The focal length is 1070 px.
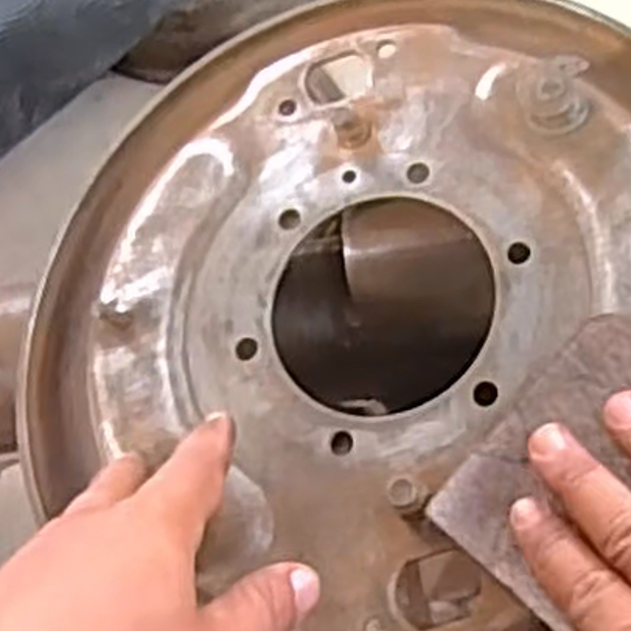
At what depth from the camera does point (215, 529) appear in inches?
16.14

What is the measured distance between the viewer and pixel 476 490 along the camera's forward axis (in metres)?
0.382

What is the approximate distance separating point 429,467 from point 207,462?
3.24 inches

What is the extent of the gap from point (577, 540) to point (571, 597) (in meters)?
0.018

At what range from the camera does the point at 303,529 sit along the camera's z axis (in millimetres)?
405

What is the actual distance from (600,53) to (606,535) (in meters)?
0.207

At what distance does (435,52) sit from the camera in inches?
17.93

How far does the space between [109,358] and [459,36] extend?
199mm

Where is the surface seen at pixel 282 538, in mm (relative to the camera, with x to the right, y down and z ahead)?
(-11, 80, 406)

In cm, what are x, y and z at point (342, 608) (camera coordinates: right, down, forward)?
(1.1, 10.1, 39.1)

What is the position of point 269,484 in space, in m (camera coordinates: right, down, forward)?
(-0.016, 0.062, 0.415)

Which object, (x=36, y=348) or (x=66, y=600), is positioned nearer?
(x=66, y=600)

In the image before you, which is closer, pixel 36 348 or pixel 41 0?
pixel 36 348

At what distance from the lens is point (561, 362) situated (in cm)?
38.0

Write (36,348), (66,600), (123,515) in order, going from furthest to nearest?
(36,348), (123,515), (66,600)

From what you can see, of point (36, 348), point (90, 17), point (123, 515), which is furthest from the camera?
point (90, 17)

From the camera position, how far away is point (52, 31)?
0.811 m

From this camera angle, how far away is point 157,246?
0.463 meters

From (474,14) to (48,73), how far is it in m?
0.448

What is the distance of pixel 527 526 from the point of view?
36.3 cm

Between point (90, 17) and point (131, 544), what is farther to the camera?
point (90, 17)

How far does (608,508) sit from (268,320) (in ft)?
0.518

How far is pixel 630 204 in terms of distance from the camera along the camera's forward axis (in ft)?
1.318
